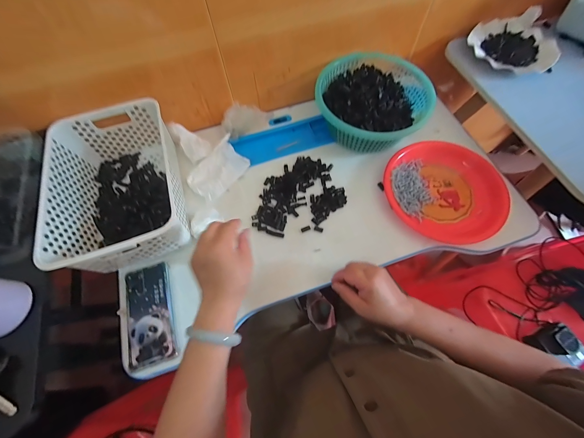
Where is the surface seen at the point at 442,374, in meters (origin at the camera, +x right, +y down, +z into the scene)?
(0.163, 0.168, 0.272)

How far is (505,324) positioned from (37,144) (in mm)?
1093

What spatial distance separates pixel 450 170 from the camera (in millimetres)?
551

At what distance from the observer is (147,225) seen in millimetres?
496

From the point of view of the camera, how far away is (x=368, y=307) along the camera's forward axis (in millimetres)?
370

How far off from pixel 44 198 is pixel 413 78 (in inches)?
30.35

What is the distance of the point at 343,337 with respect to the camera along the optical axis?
0.480 meters

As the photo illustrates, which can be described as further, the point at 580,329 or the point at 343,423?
the point at 580,329

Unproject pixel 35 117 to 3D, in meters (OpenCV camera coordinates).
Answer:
(-0.496, -0.196, 0.487)

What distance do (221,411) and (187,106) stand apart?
57.4 cm

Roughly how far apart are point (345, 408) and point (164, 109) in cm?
63.7

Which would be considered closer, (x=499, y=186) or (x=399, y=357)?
(x=399, y=357)

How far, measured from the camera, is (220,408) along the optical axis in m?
0.304

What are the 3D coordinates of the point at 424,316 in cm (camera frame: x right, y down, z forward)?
(19.3, 14.3, 36.8)

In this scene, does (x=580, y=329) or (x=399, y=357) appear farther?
(x=580, y=329)

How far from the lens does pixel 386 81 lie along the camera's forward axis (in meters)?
0.588

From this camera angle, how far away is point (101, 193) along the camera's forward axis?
0.554 m

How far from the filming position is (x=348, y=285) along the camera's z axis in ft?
1.293

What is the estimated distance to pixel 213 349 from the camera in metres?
0.314

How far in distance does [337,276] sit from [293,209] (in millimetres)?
169

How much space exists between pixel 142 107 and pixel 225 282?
43.6cm

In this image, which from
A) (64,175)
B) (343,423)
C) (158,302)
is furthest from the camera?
(64,175)

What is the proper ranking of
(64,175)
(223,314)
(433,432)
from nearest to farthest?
(433,432) < (223,314) < (64,175)
